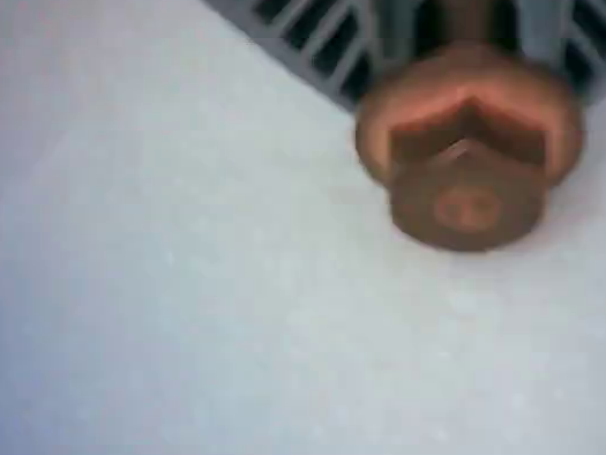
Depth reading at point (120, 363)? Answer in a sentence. Point (120, 363) appears at a camera distance of 14.4 cm.
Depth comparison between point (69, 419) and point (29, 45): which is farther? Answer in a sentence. In terms of distance to the camera, between point (69, 419) and point (29, 45) the larger belongs to point (69, 419).
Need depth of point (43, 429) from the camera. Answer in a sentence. The depth of point (43, 429) is 15.0 cm.
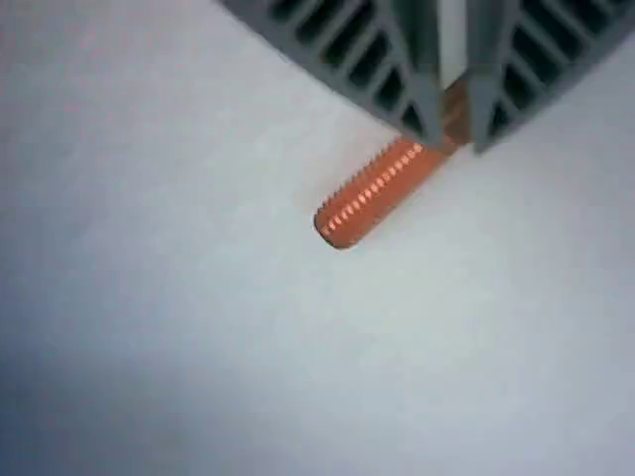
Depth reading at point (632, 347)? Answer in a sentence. Point (632, 347) appears at a camera distance of 16.4 cm.
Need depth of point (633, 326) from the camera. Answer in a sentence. The depth of point (633, 326) is 16.7 cm.
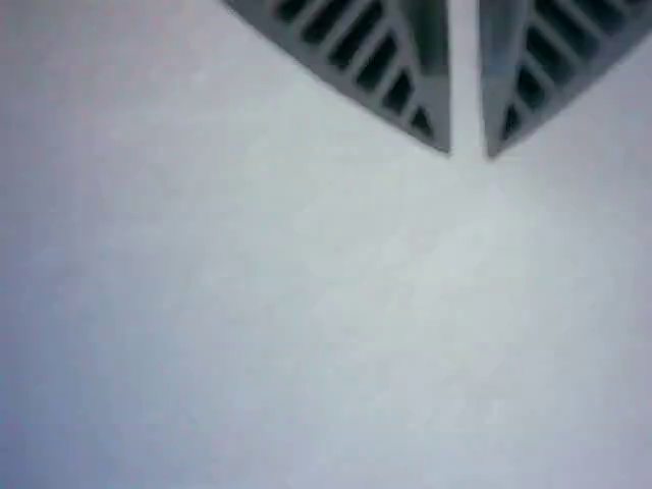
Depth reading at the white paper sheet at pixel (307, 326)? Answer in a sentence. The white paper sheet at pixel (307, 326) appears at a camera distance of 17.9 cm.
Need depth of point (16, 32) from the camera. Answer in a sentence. The depth of point (16, 32) is 21.4 cm.
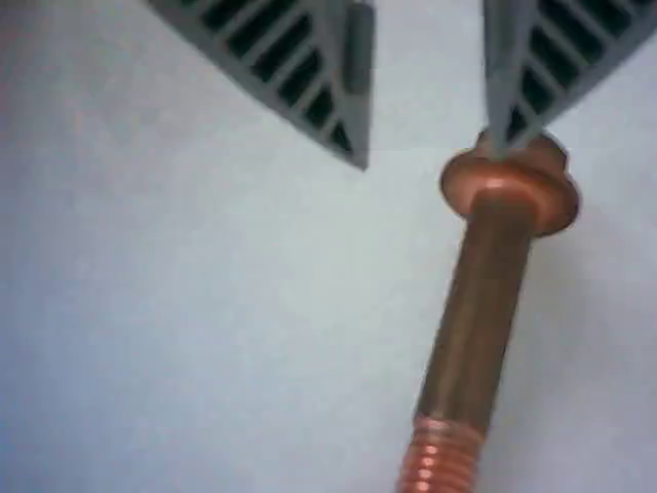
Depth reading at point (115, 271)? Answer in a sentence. Point (115, 271) appears at a camera distance of 17.2 cm.
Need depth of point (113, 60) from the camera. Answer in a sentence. The depth of point (113, 60) is 13.6 cm.
